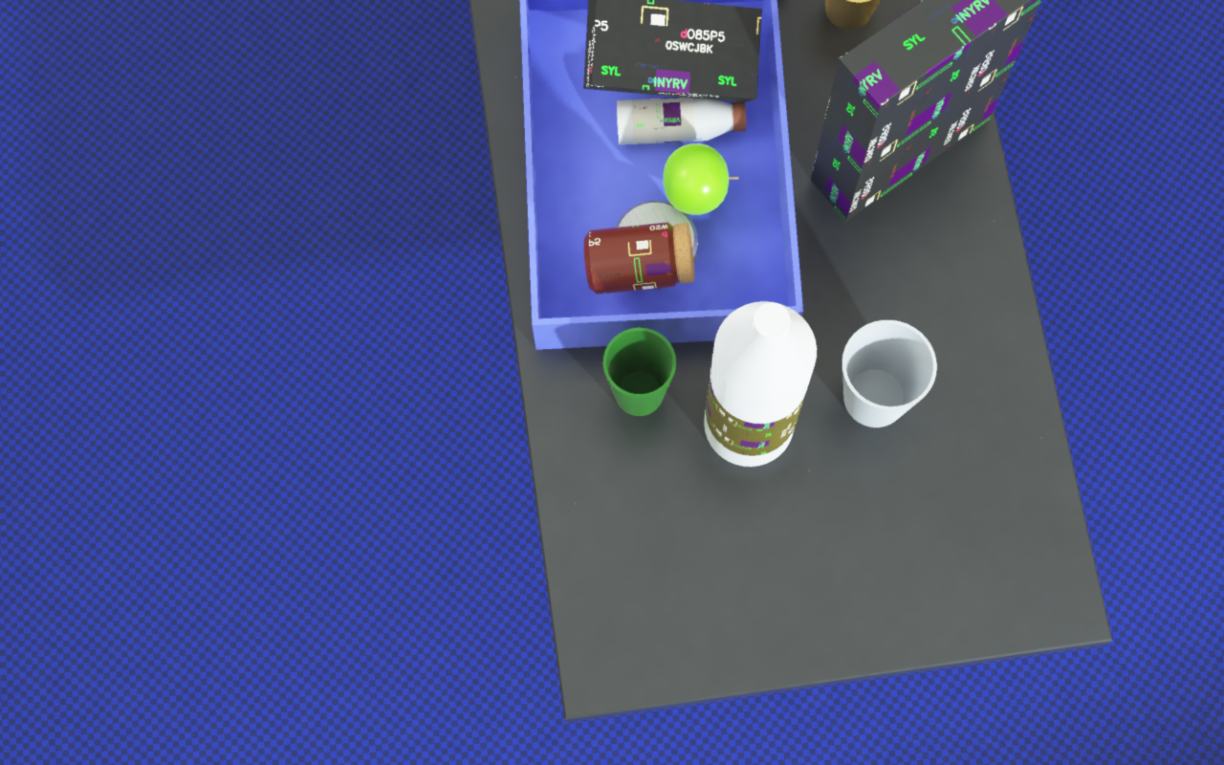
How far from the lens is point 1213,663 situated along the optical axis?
7.579 ft

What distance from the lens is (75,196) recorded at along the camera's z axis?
2.516 metres

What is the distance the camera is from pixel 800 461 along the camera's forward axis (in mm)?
1773

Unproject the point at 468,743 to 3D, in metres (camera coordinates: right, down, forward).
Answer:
(-0.182, 0.456, 2.291)

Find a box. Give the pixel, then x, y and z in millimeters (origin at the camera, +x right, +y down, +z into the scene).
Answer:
(673, 49), at (61, -329, 1790)

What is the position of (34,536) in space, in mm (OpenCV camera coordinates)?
(-755, 202, 2375)

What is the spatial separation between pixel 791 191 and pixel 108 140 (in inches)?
46.30

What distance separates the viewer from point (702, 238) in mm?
1839

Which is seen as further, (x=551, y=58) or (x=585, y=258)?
(x=551, y=58)

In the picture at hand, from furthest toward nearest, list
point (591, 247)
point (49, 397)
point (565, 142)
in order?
point (49, 397) > point (565, 142) > point (591, 247)

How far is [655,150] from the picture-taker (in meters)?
1.868

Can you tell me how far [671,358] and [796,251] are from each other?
16.9cm

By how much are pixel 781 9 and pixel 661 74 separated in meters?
0.205

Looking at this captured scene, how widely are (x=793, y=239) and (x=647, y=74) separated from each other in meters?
0.218

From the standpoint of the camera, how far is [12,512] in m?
2.386

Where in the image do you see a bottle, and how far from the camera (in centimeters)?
(757, 382), 153.7 centimeters

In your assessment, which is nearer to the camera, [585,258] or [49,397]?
[585,258]

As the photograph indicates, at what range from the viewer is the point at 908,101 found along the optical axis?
1635 mm

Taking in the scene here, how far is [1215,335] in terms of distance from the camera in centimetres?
243.8
